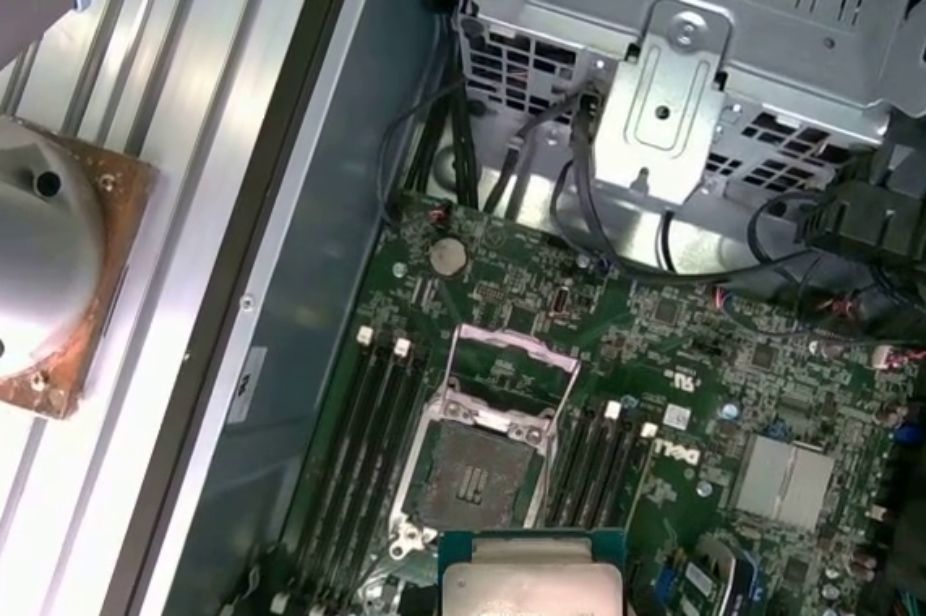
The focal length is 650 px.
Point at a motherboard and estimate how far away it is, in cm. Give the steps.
Position in the image: (518, 385)
Endpoints: (322, 417), (868, 581)
Size in pixels = sqrt((868 - 322)**2 + (581 - 417)**2) = 570 px
Physical size ~ 30.7 cm
Depth = focal length * physical size / size in pixels = 650 * 30.7 / 570 = 35.0 cm
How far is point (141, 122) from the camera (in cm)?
37.9
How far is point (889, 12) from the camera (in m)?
0.27
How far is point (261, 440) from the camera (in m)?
0.28
